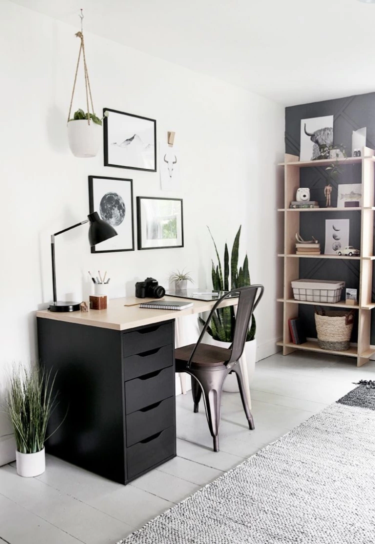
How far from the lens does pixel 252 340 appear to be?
3.89 metres

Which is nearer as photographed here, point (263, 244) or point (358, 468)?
point (358, 468)

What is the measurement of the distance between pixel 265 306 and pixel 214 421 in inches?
86.5

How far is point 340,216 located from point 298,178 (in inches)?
22.1

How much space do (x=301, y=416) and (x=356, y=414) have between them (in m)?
0.35

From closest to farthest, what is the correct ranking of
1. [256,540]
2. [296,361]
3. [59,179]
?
[256,540]
[59,179]
[296,361]

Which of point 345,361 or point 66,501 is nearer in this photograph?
point 66,501

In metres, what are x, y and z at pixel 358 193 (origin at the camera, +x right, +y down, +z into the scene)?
(1.52, -0.69, 4.46)

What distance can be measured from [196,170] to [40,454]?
2307 mm

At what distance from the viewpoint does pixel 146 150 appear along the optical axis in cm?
340

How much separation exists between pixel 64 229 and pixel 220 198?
1674mm

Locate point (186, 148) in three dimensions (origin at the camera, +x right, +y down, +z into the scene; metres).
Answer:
(-0.01, -0.92, 3.75)

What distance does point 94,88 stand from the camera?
9.94 ft

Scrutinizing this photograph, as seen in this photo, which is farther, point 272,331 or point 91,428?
point 272,331

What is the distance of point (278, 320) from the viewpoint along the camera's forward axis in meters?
5.01

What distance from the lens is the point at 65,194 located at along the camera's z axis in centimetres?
290

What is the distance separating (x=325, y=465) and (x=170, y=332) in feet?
3.37

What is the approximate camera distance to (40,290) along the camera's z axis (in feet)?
9.14

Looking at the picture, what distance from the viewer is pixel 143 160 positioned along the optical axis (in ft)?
11.1

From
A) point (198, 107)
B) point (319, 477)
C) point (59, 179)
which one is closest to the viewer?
point (319, 477)

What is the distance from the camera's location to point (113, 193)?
3.18m

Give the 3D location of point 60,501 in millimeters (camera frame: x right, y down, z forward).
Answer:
(-568, 1021, 2248)

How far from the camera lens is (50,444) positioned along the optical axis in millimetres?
2744
